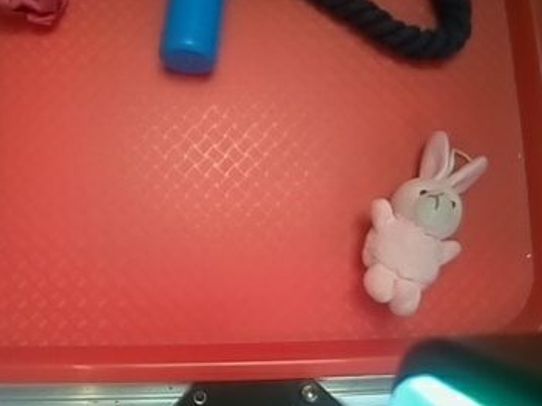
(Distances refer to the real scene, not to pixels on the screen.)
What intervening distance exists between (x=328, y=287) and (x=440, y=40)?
0.158 m

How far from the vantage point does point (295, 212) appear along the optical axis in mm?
298

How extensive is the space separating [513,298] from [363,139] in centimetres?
12.7

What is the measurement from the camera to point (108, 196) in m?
0.286

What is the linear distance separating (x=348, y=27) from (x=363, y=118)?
57 mm

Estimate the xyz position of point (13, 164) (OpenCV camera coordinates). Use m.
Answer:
(-0.149, -0.023, 0.283)

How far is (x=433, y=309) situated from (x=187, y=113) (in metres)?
0.181

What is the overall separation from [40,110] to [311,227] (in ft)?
0.567

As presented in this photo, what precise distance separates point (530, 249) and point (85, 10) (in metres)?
0.302

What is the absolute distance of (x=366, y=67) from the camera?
316mm

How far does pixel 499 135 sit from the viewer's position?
320mm

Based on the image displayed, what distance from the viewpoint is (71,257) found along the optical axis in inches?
10.95

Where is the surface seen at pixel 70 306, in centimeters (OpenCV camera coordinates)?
(-11.2, 5.8, 27.3)

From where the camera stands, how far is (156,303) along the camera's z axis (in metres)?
0.279

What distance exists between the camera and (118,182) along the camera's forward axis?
288mm

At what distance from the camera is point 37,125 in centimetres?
28.8

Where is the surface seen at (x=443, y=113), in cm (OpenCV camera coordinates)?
(10.3, -5.3, 31.7)

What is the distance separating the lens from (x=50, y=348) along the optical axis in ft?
0.878
